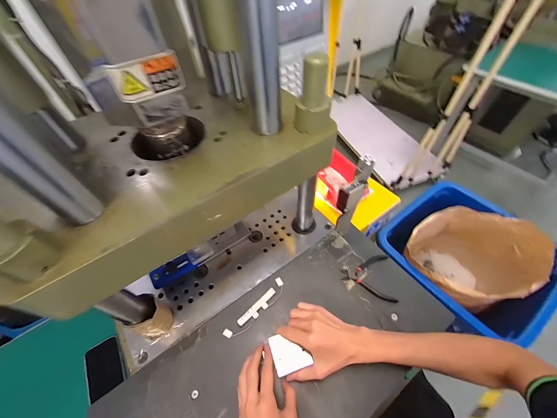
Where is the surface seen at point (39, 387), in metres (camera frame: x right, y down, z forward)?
(-0.705, 0.527, 0.695)

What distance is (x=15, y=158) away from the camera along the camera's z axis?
0.215m

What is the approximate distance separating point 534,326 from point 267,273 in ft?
2.448

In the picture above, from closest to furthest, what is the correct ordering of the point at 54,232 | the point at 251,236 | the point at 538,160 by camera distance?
the point at 54,232 → the point at 251,236 → the point at 538,160

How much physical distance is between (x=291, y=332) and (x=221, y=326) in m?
0.158

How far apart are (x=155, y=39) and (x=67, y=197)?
19.7 cm

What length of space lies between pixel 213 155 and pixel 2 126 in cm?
21.5

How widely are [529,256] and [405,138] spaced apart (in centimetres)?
154.9

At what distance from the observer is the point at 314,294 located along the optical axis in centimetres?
50.9

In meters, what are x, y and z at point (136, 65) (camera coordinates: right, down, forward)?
(-0.150, -0.152, 0.249)

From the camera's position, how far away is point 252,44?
284 mm

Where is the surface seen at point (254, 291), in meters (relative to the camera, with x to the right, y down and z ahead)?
(-0.054, 0.181, 0.519)

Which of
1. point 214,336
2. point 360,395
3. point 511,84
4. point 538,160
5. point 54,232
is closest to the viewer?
point 54,232

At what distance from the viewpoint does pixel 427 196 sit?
0.952m

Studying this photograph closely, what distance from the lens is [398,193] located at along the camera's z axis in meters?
1.770

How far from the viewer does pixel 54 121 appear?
13.57 inches

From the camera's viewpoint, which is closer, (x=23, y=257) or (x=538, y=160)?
(x=23, y=257)

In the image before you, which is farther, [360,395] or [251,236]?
[251,236]

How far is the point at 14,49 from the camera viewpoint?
0.297 meters

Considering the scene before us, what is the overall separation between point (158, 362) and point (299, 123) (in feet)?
1.655

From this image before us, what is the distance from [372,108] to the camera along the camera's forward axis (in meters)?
2.368

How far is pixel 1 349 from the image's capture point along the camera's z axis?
25.39 inches

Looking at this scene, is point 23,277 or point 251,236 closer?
point 23,277
